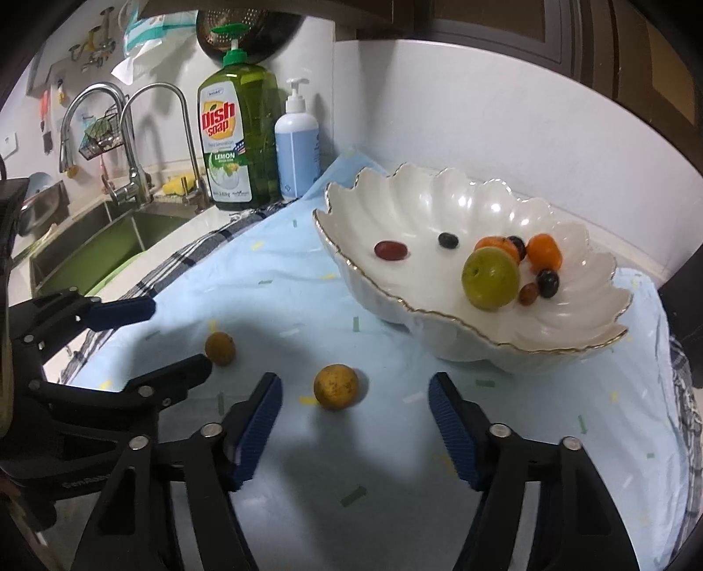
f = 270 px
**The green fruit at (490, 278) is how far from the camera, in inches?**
7.2 in

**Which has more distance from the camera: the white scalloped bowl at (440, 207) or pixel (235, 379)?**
The white scalloped bowl at (440, 207)

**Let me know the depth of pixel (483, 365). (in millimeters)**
173 mm

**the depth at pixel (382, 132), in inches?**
12.6 in

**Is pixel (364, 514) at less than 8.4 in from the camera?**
Yes

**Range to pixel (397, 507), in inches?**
4.3 in

